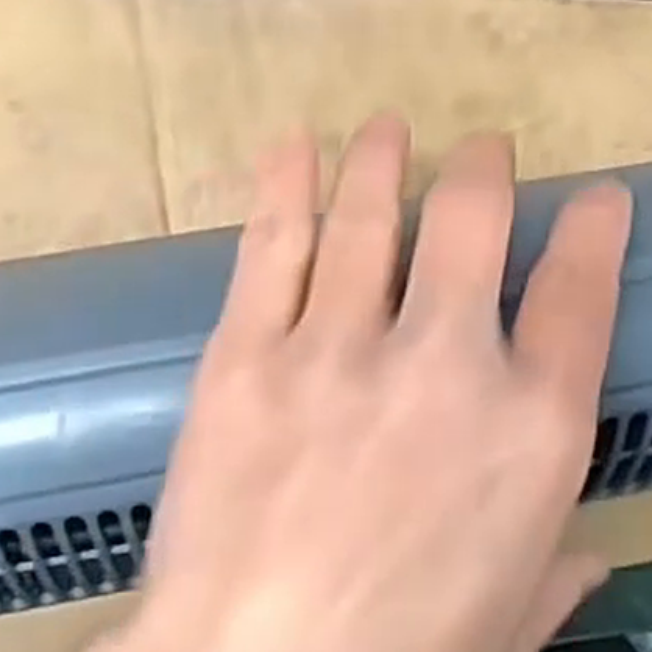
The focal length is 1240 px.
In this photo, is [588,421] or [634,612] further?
[634,612]

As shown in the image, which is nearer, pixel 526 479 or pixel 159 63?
pixel 526 479

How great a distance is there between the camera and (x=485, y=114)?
360 millimetres

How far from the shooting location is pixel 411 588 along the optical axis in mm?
213

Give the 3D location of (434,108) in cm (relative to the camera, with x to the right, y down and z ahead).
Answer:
(3.2, -6.3, 35.9)

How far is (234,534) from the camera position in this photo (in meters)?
0.219

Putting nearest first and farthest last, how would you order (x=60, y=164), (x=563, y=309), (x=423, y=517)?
(x=423, y=517), (x=563, y=309), (x=60, y=164)

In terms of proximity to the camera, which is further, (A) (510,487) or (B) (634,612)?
(B) (634,612)

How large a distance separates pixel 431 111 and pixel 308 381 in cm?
15.6

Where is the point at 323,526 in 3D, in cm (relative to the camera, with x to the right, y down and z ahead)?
(0.0, 3.4, 21.4)

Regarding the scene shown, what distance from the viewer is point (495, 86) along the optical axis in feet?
1.180

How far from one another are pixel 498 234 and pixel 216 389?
67 millimetres

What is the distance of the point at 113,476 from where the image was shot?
0.889 feet

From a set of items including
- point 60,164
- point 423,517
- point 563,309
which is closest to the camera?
point 423,517

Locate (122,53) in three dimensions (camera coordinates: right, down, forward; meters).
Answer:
(-0.057, -0.077, 0.348)

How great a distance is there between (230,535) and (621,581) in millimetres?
185

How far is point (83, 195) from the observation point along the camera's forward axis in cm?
34.9

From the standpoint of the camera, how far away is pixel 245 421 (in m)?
0.229

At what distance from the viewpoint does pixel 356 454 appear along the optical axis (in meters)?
0.219

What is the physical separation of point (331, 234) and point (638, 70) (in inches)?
6.14

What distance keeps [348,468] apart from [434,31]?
180 millimetres

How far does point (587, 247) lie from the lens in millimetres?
260

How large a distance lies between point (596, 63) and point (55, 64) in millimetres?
158
